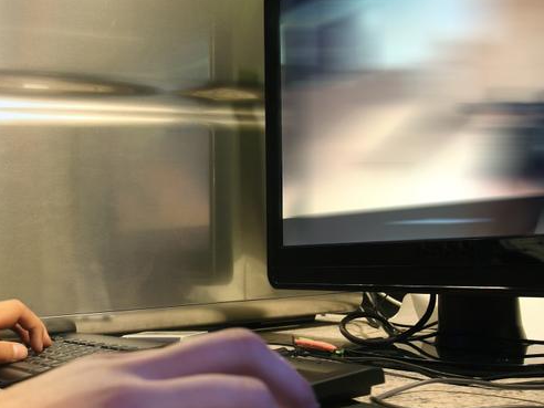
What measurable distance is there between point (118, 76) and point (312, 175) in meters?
0.29

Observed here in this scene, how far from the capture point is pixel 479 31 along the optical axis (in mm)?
608

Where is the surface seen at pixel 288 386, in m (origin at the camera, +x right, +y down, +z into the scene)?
(0.01, 0.07, 0.29)

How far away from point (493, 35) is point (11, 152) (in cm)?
51

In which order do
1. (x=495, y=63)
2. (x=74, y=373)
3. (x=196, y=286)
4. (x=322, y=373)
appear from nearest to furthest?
(x=74, y=373) → (x=322, y=373) → (x=495, y=63) → (x=196, y=286)

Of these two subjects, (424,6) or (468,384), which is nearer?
(468,384)

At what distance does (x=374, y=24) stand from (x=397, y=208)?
18 cm

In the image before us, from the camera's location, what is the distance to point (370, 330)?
92cm

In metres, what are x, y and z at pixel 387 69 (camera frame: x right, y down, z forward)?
(0.10, -0.12, 0.69)

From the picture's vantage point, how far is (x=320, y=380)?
48cm

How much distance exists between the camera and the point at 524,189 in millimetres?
561

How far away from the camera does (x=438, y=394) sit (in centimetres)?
53

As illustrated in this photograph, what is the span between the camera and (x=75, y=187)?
85 centimetres

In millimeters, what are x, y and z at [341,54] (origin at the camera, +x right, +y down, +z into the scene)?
(65, -145, 744)

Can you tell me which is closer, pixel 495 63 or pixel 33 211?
pixel 495 63

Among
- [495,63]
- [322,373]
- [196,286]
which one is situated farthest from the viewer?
[196,286]

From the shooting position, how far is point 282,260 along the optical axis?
31.7 inches

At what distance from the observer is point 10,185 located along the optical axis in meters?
0.80

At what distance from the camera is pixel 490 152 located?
586 millimetres

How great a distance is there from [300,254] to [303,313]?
10.9 inches

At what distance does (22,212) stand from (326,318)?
48cm

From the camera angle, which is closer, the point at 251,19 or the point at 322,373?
the point at 322,373

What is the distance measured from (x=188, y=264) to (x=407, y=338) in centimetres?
29
